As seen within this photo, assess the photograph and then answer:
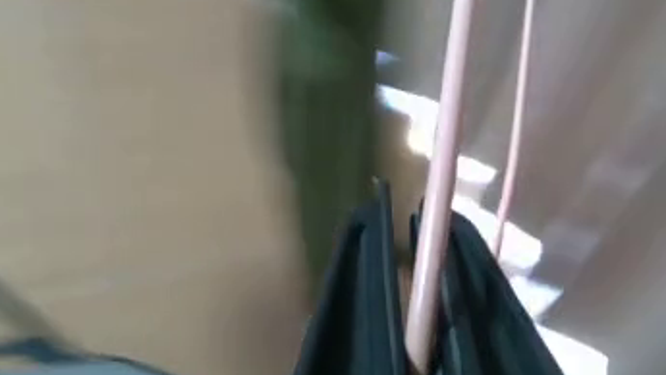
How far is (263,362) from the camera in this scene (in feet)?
3.521

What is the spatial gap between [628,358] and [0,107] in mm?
1385

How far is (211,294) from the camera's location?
1.153 m

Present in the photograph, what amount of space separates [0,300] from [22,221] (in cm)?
17.5

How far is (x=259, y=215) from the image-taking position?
125.6 cm

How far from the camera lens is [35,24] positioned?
1.589 m

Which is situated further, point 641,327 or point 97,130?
point 97,130

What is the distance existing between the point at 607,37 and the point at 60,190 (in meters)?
1.052

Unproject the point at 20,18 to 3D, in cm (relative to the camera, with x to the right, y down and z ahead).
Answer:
(-77.0, -41.4, 160.1)

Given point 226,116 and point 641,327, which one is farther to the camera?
point 226,116

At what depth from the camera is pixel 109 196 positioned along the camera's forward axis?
1.288 meters

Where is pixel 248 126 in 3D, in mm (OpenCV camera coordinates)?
(-185, -131, 1397)

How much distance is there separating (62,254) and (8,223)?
140 mm

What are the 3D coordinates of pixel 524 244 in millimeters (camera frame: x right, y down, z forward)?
(364, 109, 1173)

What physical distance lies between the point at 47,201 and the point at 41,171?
0.084 meters

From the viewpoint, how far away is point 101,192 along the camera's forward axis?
4.249ft

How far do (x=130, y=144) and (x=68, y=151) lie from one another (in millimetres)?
130

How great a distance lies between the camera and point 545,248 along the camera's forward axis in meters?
1.119

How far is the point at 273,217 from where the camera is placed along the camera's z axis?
1256mm

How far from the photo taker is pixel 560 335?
1.129 m
